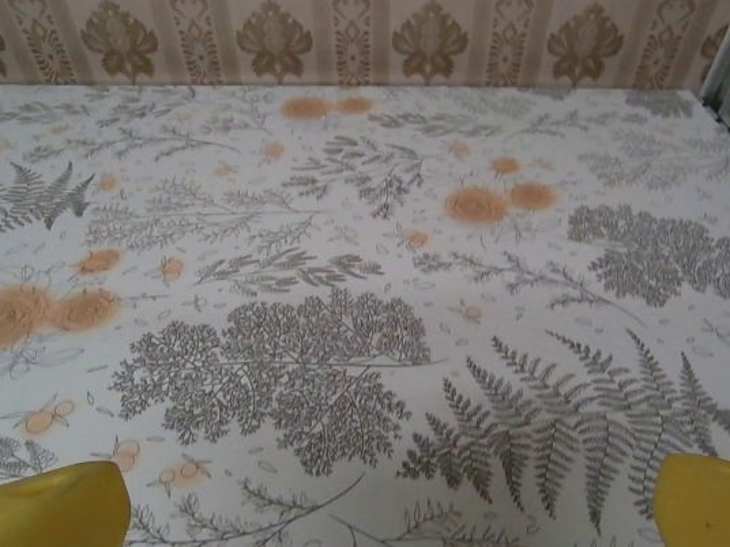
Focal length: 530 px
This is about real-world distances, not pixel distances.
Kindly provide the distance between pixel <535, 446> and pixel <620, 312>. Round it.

10 cm

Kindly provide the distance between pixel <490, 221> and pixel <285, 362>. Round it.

16 cm

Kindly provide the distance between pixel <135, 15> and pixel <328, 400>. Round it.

41 cm

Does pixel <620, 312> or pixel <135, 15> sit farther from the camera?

pixel <135, 15>

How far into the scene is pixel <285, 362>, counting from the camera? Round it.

27 cm

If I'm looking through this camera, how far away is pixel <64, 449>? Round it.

24 cm

